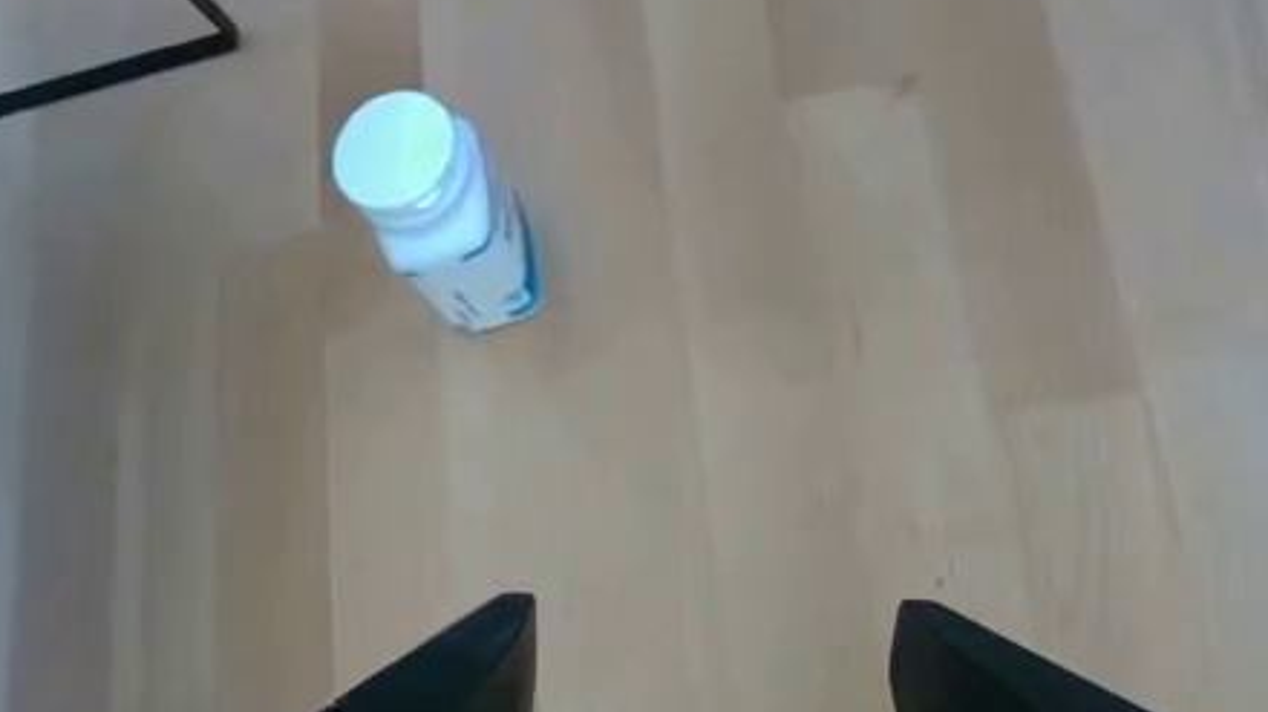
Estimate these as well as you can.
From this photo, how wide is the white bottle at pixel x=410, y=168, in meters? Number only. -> 0.041
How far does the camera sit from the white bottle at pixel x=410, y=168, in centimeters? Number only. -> 27.1
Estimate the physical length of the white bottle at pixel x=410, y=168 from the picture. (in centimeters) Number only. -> 8.9
